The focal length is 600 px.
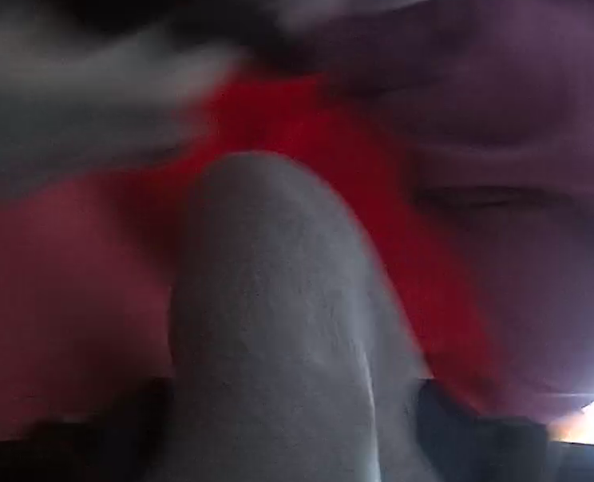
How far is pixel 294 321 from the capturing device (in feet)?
0.387

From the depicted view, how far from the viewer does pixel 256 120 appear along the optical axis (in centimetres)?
30.7

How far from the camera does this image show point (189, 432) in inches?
4.12

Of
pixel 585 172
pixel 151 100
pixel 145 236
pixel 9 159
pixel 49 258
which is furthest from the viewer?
pixel 585 172

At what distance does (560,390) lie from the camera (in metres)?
0.406

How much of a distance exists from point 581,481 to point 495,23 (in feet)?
1.223

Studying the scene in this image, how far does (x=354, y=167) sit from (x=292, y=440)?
295mm

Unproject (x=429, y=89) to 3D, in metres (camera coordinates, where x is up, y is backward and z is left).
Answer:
(0.108, -0.408, -0.095)

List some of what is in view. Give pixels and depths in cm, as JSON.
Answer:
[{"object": "grey garment", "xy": [275, 345], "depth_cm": 11.4}]

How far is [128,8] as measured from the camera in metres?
0.103

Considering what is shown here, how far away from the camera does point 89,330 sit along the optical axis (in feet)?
0.738

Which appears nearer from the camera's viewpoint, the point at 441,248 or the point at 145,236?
the point at 145,236

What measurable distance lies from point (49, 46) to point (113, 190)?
0.196 metres

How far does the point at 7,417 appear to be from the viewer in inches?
6.46

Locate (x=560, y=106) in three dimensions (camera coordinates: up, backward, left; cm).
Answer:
(8.7, -35.1, -17.0)

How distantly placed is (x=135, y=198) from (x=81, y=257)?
67 mm

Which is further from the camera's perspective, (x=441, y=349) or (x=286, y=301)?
(x=441, y=349)

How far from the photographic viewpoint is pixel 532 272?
0.384 m
